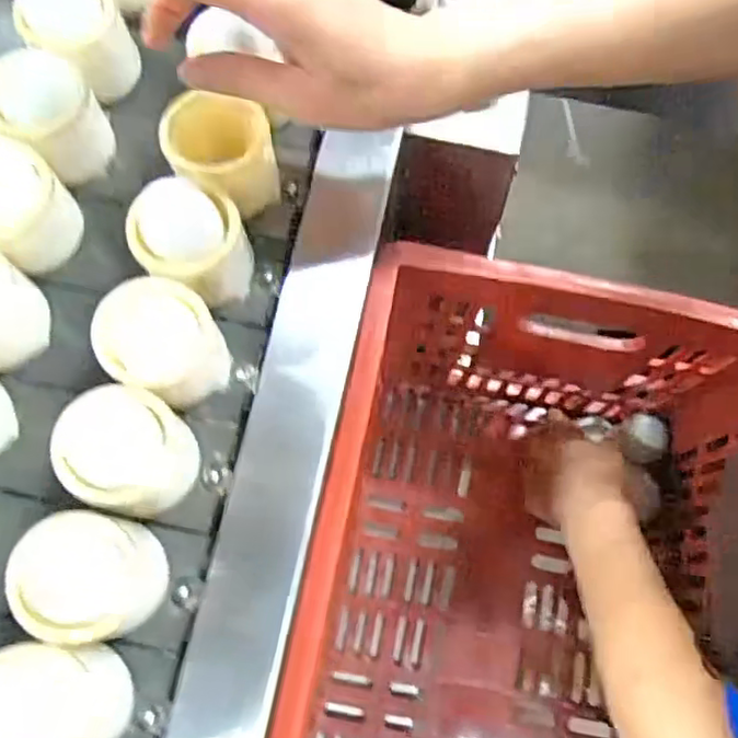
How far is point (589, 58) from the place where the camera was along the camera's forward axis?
346 millimetres

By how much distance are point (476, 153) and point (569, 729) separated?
0.48 m

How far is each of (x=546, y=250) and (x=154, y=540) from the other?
132.2 centimetres

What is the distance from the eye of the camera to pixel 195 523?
1.284 ft

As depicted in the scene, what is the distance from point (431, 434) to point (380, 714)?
252 mm

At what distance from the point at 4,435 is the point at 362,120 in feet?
0.89

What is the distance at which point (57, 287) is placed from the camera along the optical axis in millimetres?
441

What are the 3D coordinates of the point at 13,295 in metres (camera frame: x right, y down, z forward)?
(-0.207, -0.043, 0.411)

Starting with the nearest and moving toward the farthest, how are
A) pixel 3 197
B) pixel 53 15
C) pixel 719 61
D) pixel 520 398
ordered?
pixel 719 61 < pixel 3 197 < pixel 53 15 < pixel 520 398

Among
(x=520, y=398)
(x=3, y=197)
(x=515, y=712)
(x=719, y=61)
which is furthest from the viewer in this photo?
(x=520, y=398)

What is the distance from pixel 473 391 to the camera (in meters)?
0.67

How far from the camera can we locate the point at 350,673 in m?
0.59

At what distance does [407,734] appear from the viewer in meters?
0.57

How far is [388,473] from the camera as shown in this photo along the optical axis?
64.5 cm

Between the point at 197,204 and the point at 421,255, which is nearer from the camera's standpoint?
the point at 197,204

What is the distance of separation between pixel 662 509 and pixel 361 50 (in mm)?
450

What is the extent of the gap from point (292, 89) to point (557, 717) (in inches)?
21.12

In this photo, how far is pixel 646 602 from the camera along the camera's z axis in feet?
1.27

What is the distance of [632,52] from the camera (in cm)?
34.4

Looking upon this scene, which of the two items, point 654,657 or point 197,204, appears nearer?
point 654,657

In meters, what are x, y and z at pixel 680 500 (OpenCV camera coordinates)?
(0.261, 0.111, 0.557)

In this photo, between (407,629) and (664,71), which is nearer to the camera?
(664,71)

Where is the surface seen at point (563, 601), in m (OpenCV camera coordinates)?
(0.176, 0.211, 0.604)
